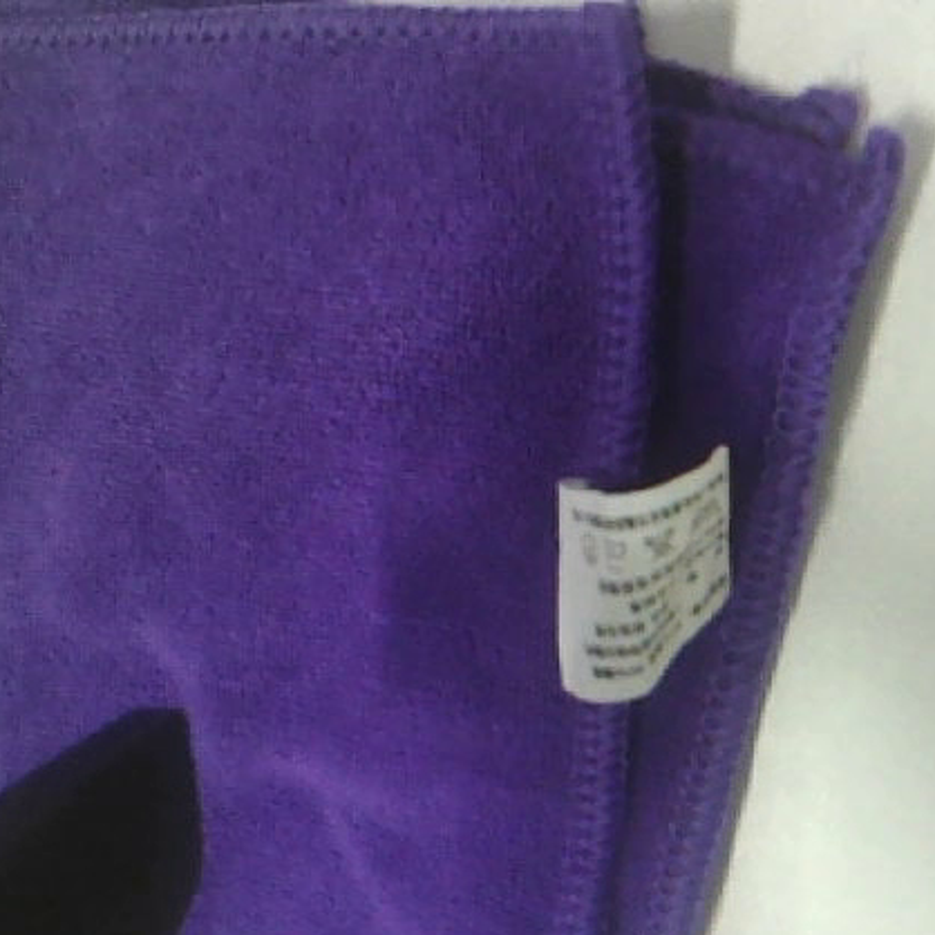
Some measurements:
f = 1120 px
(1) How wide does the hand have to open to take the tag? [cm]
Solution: About 2.1 centimeters
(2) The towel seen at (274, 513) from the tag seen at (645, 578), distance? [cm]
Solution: About 6.4 centimeters
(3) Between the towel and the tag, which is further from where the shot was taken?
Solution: The towel
